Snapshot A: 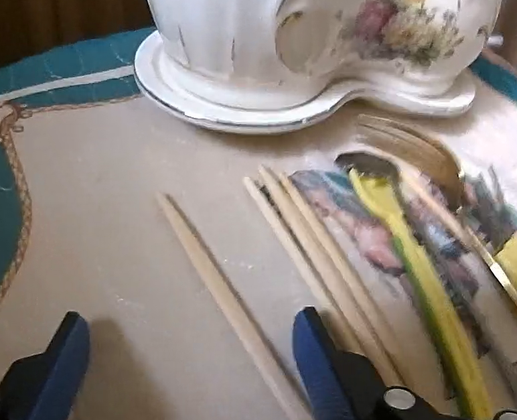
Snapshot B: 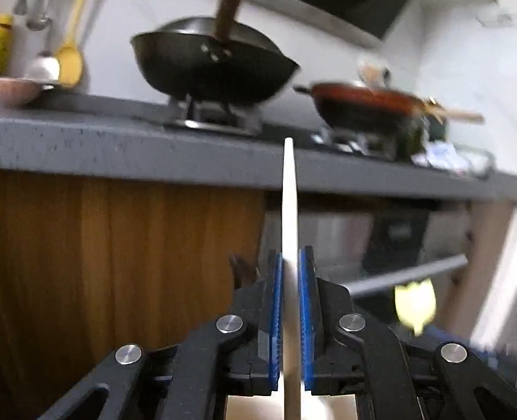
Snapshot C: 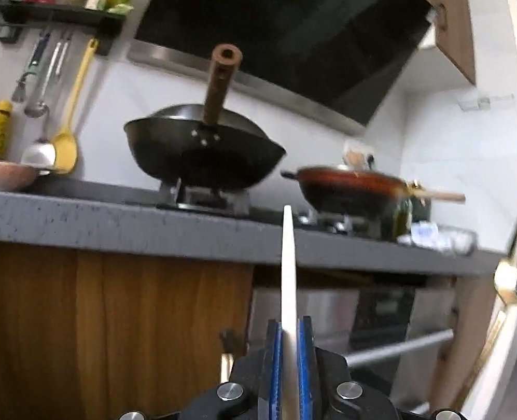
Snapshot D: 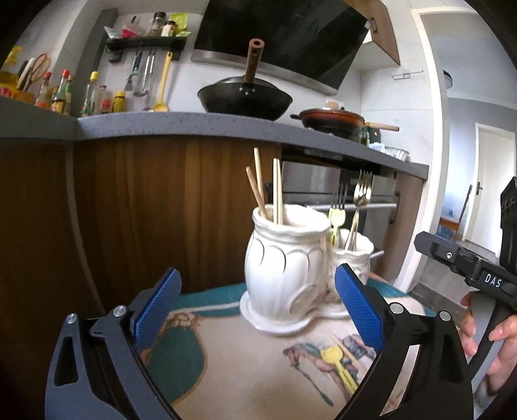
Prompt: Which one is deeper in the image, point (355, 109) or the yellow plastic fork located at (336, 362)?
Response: Point (355, 109)

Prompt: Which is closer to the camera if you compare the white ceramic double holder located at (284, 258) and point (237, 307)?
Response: The white ceramic double holder located at (284, 258)

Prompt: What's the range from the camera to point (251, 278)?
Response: 207 millimeters

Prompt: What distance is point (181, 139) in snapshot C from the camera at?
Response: 546 millimeters

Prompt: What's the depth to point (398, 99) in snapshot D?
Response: 935 millimeters

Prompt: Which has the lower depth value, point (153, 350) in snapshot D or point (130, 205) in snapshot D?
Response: Point (153, 350) in snapshot D

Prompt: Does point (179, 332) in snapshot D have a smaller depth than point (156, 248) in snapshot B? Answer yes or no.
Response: Yes

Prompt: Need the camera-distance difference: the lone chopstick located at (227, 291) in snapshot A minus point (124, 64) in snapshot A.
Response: -71 millimeters

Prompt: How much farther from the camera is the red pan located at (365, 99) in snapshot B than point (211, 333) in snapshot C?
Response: 341 millimeters

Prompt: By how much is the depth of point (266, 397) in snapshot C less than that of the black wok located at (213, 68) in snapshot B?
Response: 436 millimeters

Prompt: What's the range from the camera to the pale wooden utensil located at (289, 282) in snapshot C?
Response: 140 millimeters

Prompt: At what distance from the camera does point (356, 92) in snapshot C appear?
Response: 1077 millimeters

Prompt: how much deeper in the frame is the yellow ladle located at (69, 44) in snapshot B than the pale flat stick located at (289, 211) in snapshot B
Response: 507 millimeters

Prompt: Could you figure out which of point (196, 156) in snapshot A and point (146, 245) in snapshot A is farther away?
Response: Point (196, 156) in snapshot A

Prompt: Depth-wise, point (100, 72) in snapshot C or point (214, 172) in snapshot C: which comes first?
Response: Point (214, 172) in snapshot C

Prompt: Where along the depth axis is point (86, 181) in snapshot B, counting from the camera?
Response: 298 millimeters

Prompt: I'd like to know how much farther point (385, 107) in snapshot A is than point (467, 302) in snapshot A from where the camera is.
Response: 62 millimeters

